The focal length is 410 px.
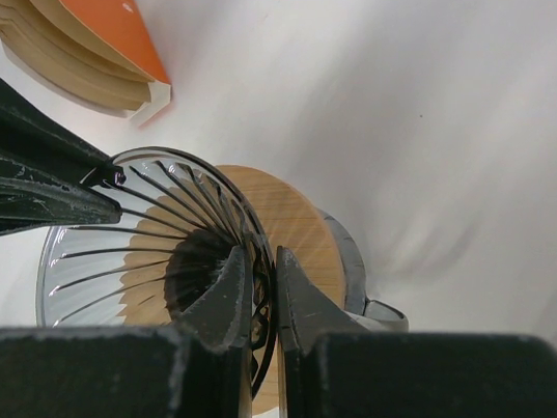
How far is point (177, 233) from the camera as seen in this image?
18.6cm

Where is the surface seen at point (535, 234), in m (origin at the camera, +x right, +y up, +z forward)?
(0.152, -0.015, 0.240)

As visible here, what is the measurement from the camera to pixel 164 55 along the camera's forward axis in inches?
14.04

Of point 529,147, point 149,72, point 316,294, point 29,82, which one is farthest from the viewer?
point 29,82

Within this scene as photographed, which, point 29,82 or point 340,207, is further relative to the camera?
point 29,82

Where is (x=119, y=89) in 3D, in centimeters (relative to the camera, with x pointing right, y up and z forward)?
(-13.4, 10.1, 33.9)

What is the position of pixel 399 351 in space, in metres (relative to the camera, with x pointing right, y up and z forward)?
(0.010, -0.012, 0.034)

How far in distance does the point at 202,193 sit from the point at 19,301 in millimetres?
332

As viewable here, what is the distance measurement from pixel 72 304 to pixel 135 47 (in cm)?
24.1

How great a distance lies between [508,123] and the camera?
0.252 meters

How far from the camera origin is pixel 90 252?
171 mm

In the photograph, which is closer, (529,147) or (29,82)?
(529,147)

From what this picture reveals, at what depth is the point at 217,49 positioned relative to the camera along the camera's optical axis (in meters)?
0.337

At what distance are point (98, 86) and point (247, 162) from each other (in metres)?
0.140

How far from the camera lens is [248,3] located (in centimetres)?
33.1

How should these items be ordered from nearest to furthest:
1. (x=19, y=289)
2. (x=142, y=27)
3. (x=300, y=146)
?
(x=300, y=146) → (x=142, y=27) → (x=19, y=289)

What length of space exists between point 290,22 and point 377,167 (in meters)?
0.135

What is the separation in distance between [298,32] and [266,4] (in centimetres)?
4.0

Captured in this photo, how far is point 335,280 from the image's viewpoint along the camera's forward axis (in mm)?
177

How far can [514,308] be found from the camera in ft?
0.786

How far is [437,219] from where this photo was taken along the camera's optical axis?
26.1cm

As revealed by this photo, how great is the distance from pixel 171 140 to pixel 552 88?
27.4cm

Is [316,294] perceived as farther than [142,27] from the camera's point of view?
No
